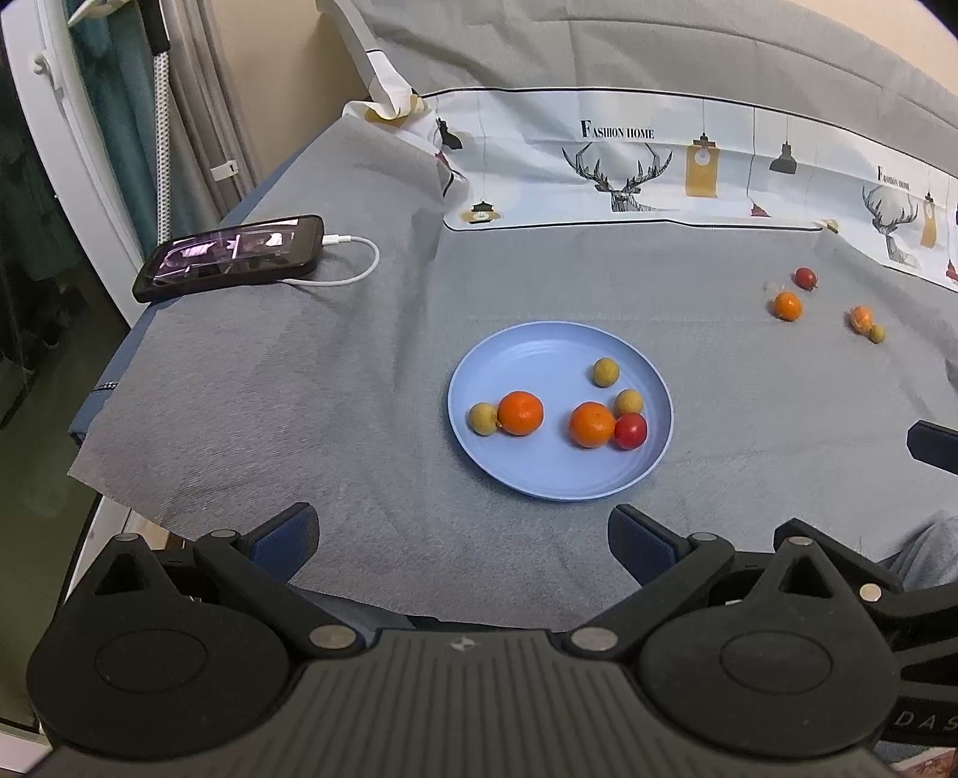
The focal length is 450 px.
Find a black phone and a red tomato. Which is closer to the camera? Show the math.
Black phone: at (229, 255), depth: about 30.2 cm
Red tomato: at (629, 430), depth: about 35.2 cm
Comparison: 30.2 < 35.2
Closer: black phone
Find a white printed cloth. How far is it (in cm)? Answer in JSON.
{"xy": [659, 161], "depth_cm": 61.9}
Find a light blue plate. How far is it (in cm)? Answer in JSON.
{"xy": [539, 353], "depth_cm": 43.5}
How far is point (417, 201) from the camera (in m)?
0.473
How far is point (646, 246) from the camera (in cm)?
56.2
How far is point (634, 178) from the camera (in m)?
0.648
